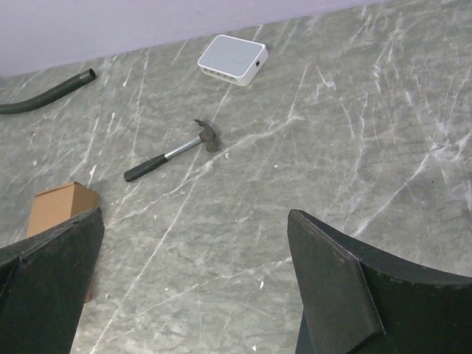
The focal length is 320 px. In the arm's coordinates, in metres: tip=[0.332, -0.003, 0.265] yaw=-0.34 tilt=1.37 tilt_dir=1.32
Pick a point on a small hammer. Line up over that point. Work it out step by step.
Small hammer: pixel (207, 136)
Going straight down, the gripper lands at: (299, 289)
Error right in the image ≈ -0.105 m
Error up in the image ≈ 0.224 m
Image right, in the arm's axes = (cos(yaw), sin(yaw)) = (cos(-0.34), sin(-0.34)) = (0.943, -0.333)
Image up, in the arm's axes = (-sin(yaw), cos(yaw)) = (0.333, 0.943)
Move = error right * image right + error up * image up = -0.105 * (0.943, -0.333) + 0.224 * (0.333, 0.943) = (-0.024, 0.246) m
Target = tip + move = (0.332, -0.003) + (-0.024, 0.246) = (0.308, 0.243) m
Length of the move = sqrt((-0.024)^2 + 0.246^2) = 0.247 m
Lined up before moving (within 0.02 m)? 0.247 >= 0.02, so no
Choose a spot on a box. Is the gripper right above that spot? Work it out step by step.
Box: pixel (62, 202)
Going straight down, the gripper lands at: (299, 289)
Error right in the image ≈ -0.342 m
Error up in the image ≈ 0.143 m
Image right, in the arm's axes = (cos(yaw), sin(yaw)) = (cos(-0.34), sin(-0.34)) = (0.943, -0.333)
Image up, in the arm's axes = (-sin(yaw), cos(yaw)) = (0.333, 0.943)
Move = error right * image right + error up * image up = -0.342 * (0.943, -0.333) + 0.143 * (0.333, 0.943) = (-0.275, 0.249) m
Target = tip + move = (0.332, -0.003) + (-0.275, 0.249) = (0.057, 0.246) m
Length of the move = sqrt((-0.275)^2 + 0.249^2) = 0.371 m
Lined up (within 0.02 m)? 0.371 >= 0.02, so no
